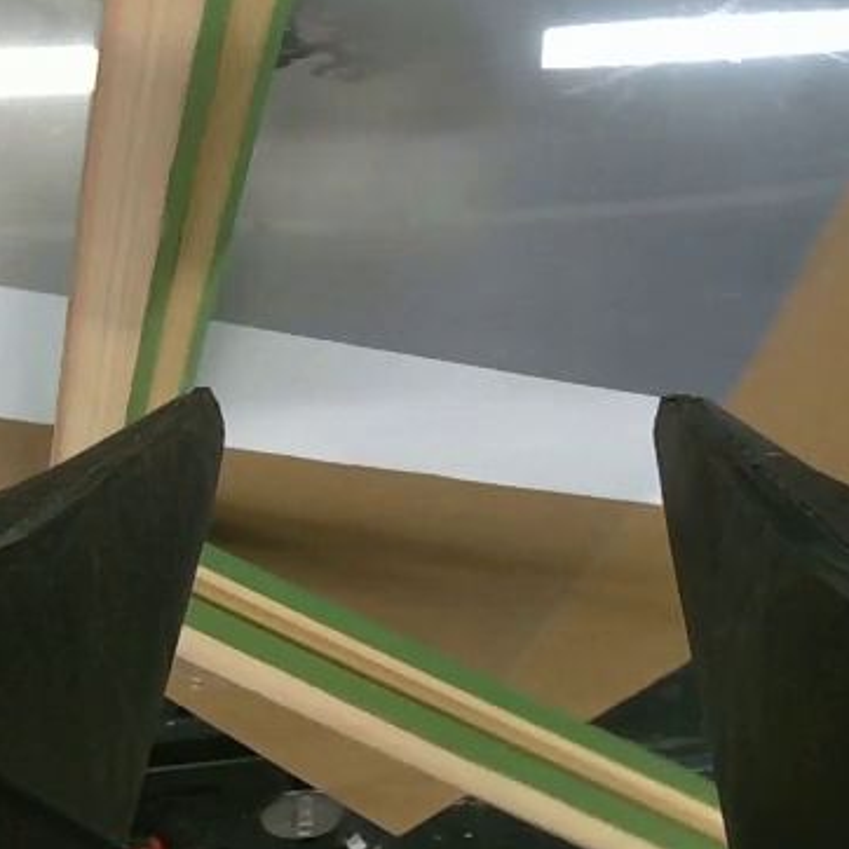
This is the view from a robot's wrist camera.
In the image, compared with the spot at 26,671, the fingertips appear higher.
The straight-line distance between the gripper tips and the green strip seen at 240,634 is 11 cm.
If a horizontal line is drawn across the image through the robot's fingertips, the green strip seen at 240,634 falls below it.
